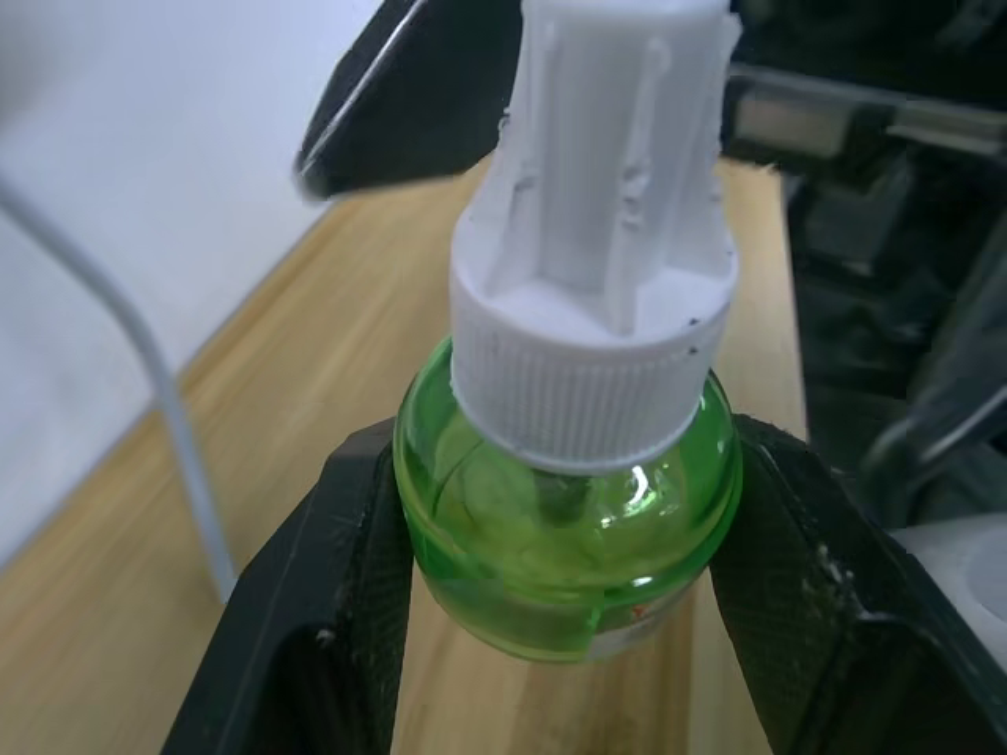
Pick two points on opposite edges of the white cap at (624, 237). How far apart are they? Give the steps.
True size ≈ 2.5 cm
Endpoints: (455, 236), (729, 238)
Size in pixels = √((729 − 455)² + (238 − 236)²) = 274 px
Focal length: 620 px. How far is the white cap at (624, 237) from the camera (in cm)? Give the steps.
Distance = focal length × true size ÷ size in pixels = 620 × 2.5 ÷ 274 = 5.7 cm
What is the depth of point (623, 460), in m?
0.061
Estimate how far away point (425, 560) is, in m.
0.074
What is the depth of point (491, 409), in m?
0.061
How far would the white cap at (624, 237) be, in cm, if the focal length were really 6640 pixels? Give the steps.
Distance = focal length × true size ÷ size in pixels = 6640 × 2.5 ÷ 274 = 60.6 cm
